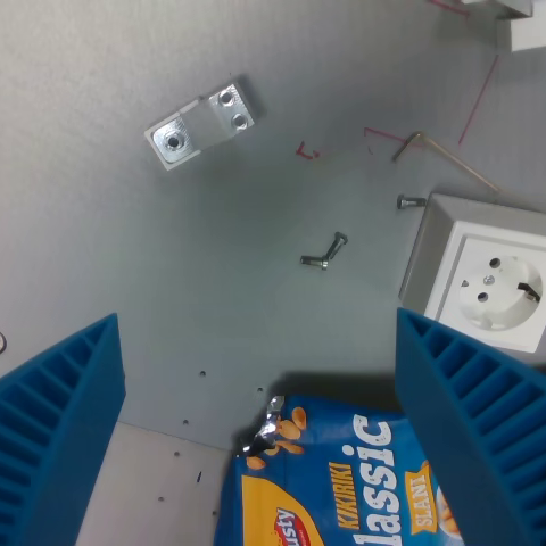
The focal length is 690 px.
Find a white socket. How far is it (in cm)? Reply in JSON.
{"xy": [494, 279], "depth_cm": 35.1}
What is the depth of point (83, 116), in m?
0.35
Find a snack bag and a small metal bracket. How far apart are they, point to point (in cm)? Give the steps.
Snack bag: pixel (340, 479), depth ≈ 40.2 cm
Small metal bracket: pixel (204, 124), depth ≈ 33.7 cm
Gap across the image ≈ 20.5 cm
Depth gap = 40.2 - 33.7 = 6.5 cm
Total distance = √(gap across the image² + depth gap²) = √(20.5² + 6.5²) = 21.5 cm
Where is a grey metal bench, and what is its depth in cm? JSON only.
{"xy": [55, 170], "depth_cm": 36.1}
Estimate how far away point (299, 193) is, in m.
0.37
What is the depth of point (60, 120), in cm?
35.0
